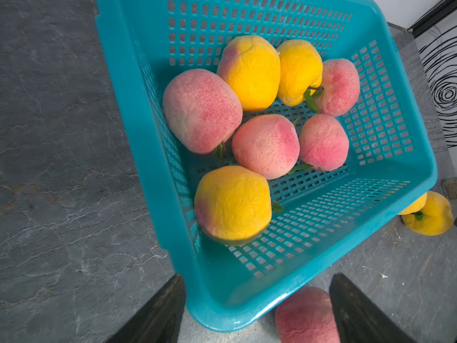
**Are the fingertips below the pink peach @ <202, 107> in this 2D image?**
Yes.

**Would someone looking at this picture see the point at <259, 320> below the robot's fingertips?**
Yes.

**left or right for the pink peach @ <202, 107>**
It's left for the pink peach @ <202, 107>.

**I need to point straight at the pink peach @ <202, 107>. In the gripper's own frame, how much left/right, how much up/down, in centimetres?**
It's 5 cm left and 6 cm up.

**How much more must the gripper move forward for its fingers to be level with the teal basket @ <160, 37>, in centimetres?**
Approximately 16 cm.

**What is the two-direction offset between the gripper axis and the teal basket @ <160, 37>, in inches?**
You'd move 4 in left and 4 in up.

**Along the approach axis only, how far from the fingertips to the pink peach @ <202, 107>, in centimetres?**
Approximately 11 cm.

